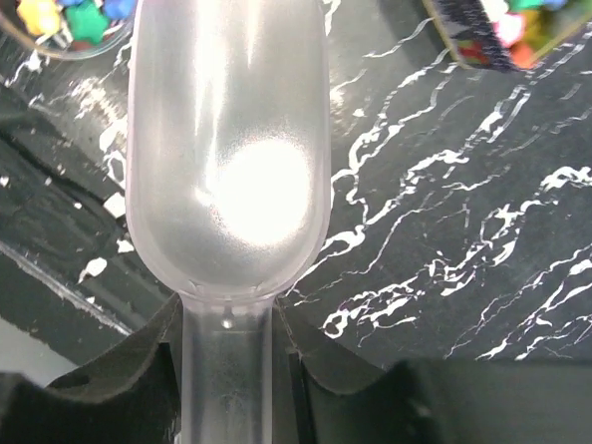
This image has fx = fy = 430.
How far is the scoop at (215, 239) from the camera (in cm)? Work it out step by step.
Real size ~ 5.3 cm
Edges: (133, 239), (323, 239)
Size in pixels = 323 - 133 = 190 px
Depth = focal length * real size / size in pixels = 430 * 5.3 / 190 = 12.0 cm
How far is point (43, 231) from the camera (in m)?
0.326
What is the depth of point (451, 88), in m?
0.318
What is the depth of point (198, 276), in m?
0.114
